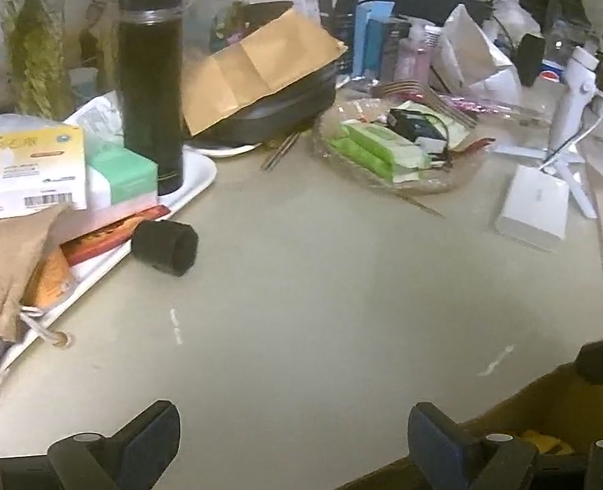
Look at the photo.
1. Quick one: the spot at pixel (545, 222) or the spot at pixel (408, 314), which is farther out from the camera?
The spot at pixel (545, 222).
2. How far does the camera sit from the spot at pixel (492, 108)? (Unit: cm) Round it.
I'd estimate 77 cm.
3. Estimate how far from the lens the spot at pixel (3, 303) is. (Unit: cm) Round it.
It's roughly 30 cm from the lens.
